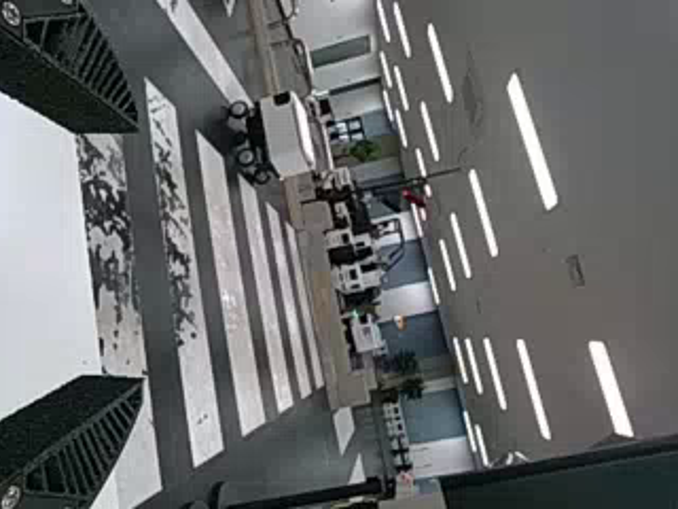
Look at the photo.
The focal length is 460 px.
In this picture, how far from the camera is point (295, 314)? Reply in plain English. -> Depth: 5.44 metres.
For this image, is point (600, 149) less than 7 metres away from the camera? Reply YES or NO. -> YES
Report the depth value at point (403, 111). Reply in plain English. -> It's 11.96 metres away.
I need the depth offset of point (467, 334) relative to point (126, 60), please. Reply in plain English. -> Estimated 7.78 metres.
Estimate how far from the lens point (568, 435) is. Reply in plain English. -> About 5.02 metres from the camera.
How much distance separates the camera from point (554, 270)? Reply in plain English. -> Estimated at 4.44 metres.
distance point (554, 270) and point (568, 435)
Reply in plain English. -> Around 1.92 metres.
